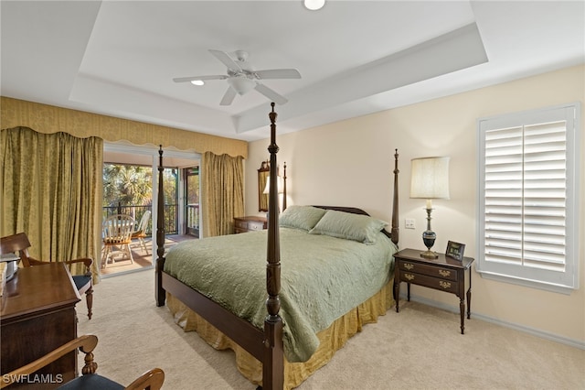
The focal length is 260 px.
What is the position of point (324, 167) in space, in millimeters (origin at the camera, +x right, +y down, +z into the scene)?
(503, -430, 4137)

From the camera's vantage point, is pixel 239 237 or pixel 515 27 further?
pixel 239 237

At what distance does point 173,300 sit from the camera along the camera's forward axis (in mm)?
2760

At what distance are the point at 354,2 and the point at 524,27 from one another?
114cm

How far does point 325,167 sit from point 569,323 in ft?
10.1

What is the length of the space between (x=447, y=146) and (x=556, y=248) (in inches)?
52.1

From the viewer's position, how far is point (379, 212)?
11.4ft

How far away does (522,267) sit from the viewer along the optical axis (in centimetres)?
243

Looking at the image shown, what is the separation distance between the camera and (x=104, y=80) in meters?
3.22

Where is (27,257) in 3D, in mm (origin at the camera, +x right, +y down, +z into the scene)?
(-2423, 573, 2375)

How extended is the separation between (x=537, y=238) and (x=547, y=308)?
634 millimetres

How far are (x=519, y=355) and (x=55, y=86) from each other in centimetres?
502

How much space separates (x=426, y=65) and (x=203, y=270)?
9.29ft

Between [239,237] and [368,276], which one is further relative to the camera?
[239,237]

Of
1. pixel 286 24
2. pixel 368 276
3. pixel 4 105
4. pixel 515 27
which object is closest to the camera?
pixel 515 27

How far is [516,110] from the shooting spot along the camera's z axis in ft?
8.18

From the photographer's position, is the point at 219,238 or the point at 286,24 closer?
the point at 286,24

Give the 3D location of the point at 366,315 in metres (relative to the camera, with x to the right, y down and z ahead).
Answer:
(0.73, 1.19, 2.57)

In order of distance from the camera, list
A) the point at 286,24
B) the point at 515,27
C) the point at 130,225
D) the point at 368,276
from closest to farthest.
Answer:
1. the point at 515,27
2. the point at 286,24
3. the point at 368,276
4. the point at 130,225

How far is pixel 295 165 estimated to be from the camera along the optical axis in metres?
4.61

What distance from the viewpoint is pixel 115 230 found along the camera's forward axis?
4.06 metres

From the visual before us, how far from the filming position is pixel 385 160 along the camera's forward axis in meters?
3.43

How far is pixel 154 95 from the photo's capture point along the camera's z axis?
373 cm
